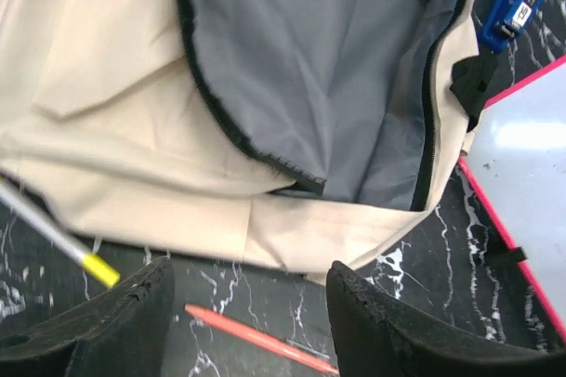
Project the fingertip-to-yellow cap at 98,268 vector onto the approach axis: how long is it? Report lengths in centimetres.
9.0 cm.
Is the yellow cap at 98,268 further left than the gripper is?
Yes.
